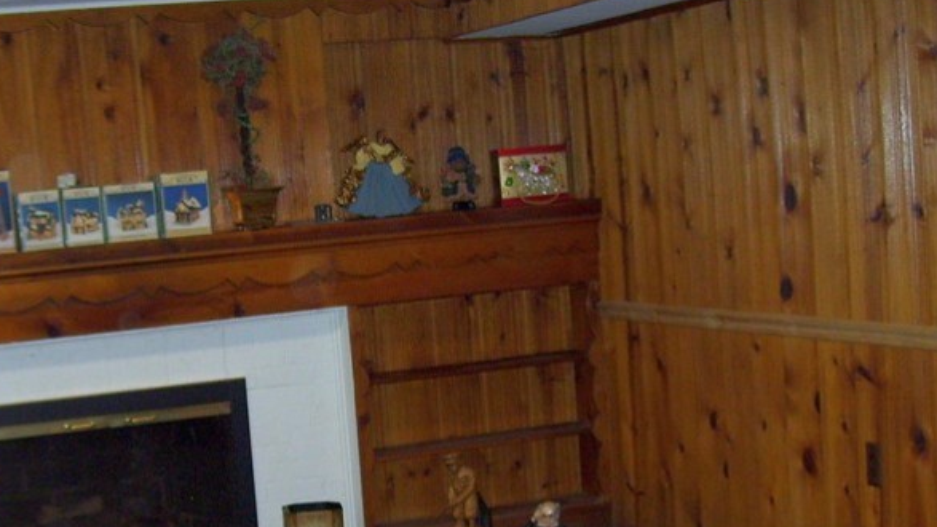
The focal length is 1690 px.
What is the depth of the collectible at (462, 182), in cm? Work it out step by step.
Opposite edges: (458, 145), (458, 211)
Physical size ≈ 23.2 cm
Size in pixels = 211 - 145 = 66 px
Depth = focal length · physical size / size in pixels = 1690 · 23.2 / 66 = 594.1 cm
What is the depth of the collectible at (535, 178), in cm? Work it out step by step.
Opposite edges: (493, 175), (570, 175)
Physical size ≈ 29.3 cm
Size in pixels = 570 - 493 = 77 px
Depth = focal length · physical size / size in pixels = 1690 · 29.3 / 77 = 643.1 cm
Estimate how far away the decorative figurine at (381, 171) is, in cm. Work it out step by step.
Opposite edges: (335, 201), (426, 201)
Physical size ≈ 31.8 cm
Size in pixels = 426 - 335 = 91 px
Depth = focal length · physical size / size in pixels = 1690 · 31.8 / 91 = 590.6 cm
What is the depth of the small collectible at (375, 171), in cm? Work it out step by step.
Opposite edges: (335, 200), (426, 200)
Physical size ≈ 31.6 cm
Size in pixels = 426 - 335 = 91 px
Depth = focal length · physical size / size in pixels = 1690 · 31.6 / 91 = 586.9 cm
